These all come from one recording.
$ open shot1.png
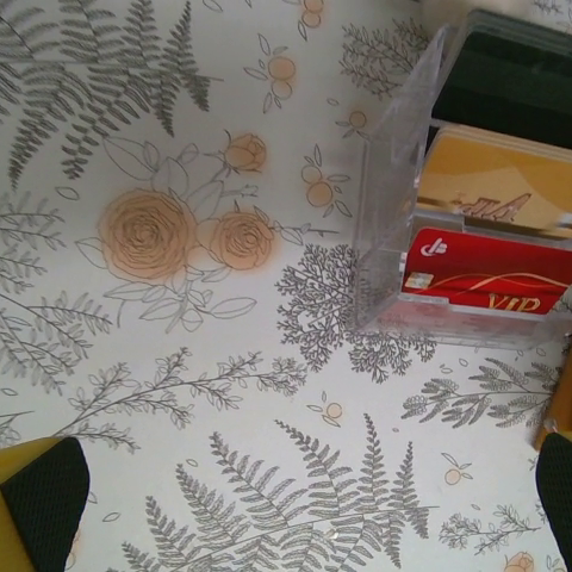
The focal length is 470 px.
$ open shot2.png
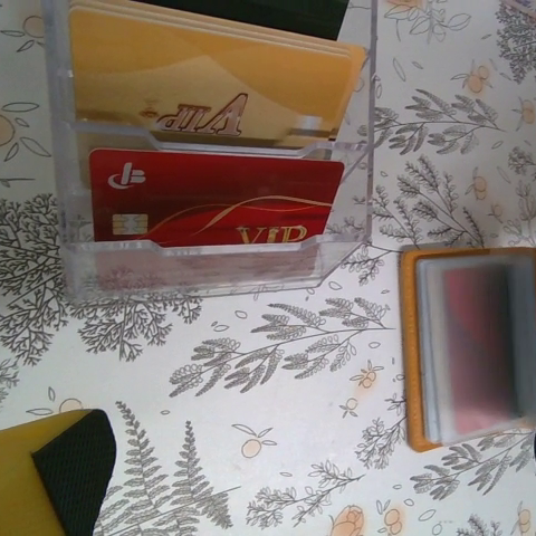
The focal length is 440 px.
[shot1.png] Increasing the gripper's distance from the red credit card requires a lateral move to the left.
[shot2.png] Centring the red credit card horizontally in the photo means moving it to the right.
